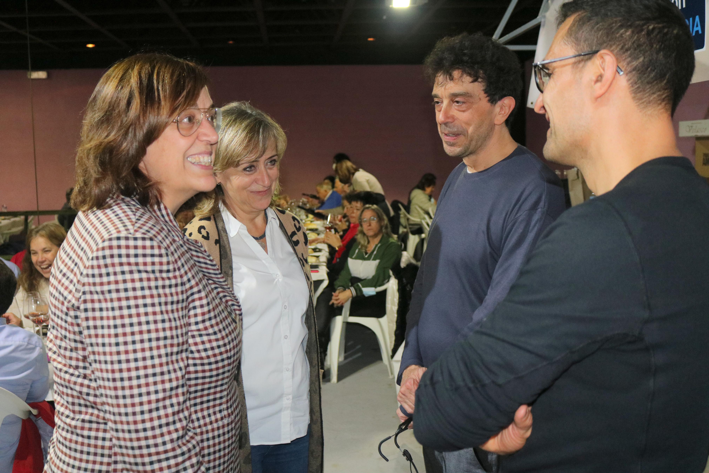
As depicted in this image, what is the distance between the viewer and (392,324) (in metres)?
4.20

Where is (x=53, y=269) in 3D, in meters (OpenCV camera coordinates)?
(-0.59, 0.06, 0.99)

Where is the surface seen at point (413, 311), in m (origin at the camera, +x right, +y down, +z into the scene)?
(0.19, 0.25, 1.69)

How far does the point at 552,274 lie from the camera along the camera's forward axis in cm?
70

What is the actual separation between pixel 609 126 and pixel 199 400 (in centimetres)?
92

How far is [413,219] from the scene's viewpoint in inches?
297

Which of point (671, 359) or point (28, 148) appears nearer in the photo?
point (671, 359)

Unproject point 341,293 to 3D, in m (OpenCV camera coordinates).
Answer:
(-0.11, 0.47, 4.20)

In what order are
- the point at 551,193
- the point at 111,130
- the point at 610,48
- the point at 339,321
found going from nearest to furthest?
the point at 610,48, the point at 111,130, the point at 551,193, the point at 339,321

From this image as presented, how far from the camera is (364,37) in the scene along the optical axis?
9906 mm

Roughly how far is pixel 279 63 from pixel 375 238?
7383 mm

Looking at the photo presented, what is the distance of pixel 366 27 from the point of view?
9102 millimetres

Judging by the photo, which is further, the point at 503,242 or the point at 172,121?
the point at 503,242

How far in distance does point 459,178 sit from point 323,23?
749 cm

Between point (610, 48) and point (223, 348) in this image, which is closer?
point (610, 48)

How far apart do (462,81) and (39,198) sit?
35.0 feet

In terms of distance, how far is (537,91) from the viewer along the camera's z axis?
131 inches

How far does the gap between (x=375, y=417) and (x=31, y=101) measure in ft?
21.1

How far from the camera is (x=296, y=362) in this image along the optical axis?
5.23ft

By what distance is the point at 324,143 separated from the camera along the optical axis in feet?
36.1

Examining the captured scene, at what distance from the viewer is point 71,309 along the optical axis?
0.91 metres

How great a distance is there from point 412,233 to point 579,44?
6195 mm

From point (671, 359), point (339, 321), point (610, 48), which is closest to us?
point (671, 359)
